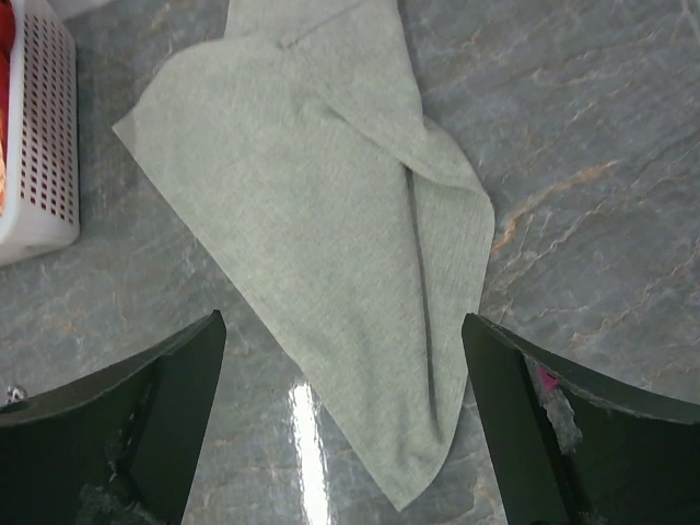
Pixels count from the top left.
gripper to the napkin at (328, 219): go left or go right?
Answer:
The answer is left.
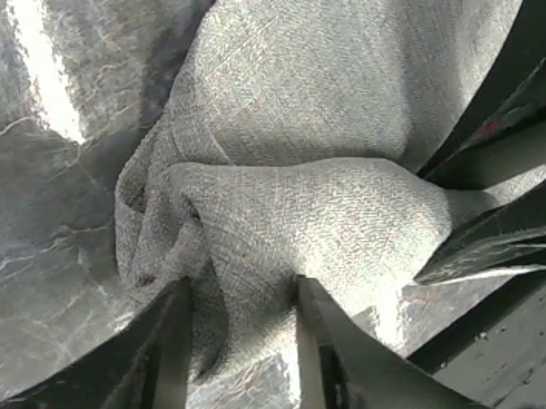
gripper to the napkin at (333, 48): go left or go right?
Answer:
The answer is right.
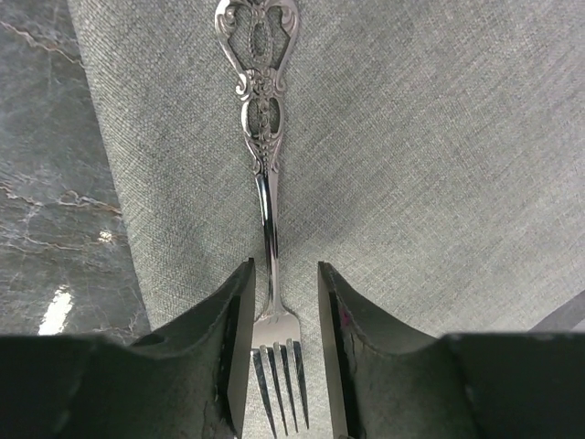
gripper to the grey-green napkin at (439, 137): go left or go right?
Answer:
The answer is right.
